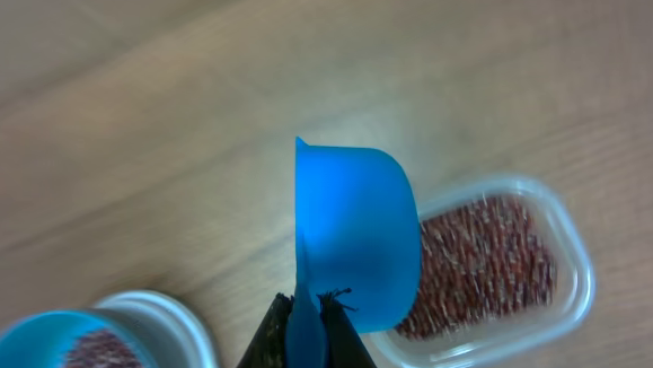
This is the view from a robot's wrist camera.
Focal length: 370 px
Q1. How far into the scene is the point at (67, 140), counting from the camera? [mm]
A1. 392 mm

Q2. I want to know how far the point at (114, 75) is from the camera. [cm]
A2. 39 cm

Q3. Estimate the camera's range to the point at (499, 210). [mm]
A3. 292 mm

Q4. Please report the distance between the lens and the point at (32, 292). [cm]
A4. 38 cm

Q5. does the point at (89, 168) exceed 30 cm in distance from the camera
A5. Yes

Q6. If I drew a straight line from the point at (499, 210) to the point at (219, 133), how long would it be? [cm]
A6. 27 cm

